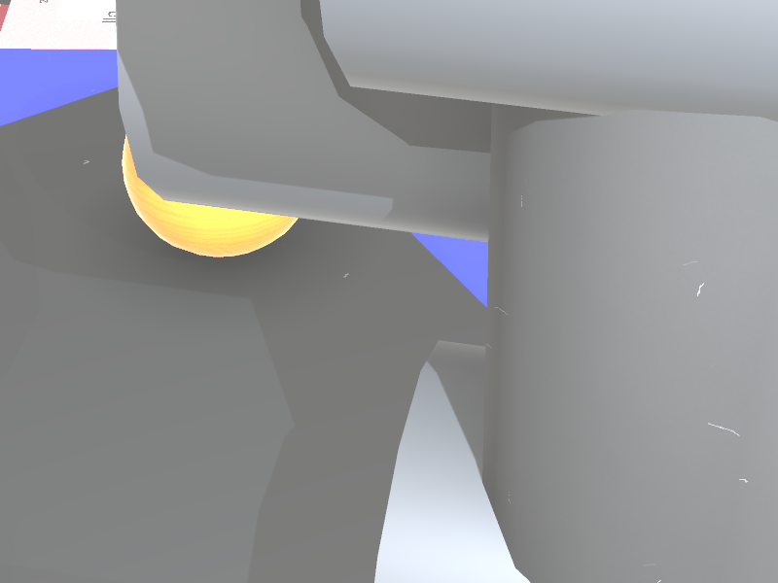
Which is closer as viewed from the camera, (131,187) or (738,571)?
(738,571)

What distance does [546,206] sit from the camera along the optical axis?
0.979 ft

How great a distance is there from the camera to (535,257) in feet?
1.012

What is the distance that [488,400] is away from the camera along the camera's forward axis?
1.177 ft

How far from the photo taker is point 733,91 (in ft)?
0.830

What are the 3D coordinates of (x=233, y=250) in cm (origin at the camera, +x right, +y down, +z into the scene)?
(-6.4, -1.7, 73.7)

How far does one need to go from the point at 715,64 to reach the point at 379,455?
43.9 centimetres

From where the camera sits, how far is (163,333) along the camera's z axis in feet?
2.379

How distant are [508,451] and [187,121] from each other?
0.109 metres

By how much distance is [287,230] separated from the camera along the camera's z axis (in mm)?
751

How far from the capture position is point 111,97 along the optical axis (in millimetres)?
852

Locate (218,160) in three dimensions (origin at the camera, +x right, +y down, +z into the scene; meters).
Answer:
(-0.039, -0.030, 0.411)

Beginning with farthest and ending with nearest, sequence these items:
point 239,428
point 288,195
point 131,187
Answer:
point 131,187 → point 239,428 → point 288,195

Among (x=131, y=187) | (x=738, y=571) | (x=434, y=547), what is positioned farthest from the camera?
(x=131, y=187)

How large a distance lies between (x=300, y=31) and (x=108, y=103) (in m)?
0.479

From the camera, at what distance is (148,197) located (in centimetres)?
72.5

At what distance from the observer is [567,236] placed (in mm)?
299

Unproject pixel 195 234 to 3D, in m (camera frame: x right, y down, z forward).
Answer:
(-0.078, -0.023, 0.726)

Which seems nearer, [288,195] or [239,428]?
[288,195]

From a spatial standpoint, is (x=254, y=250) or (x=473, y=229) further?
(x=254, y=250)

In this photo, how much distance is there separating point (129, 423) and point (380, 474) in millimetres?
100

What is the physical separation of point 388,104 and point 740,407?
10.8cm

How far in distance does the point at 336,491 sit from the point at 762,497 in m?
0.345
